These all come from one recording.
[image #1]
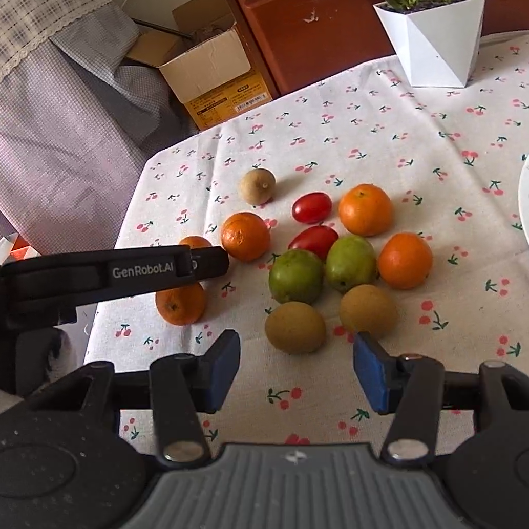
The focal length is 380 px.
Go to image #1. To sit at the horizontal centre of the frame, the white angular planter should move left.
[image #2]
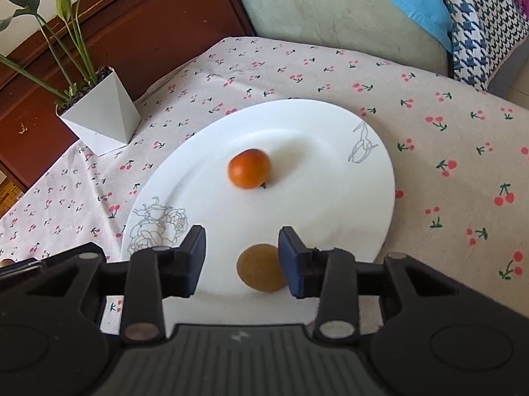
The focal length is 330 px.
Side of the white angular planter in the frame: left.
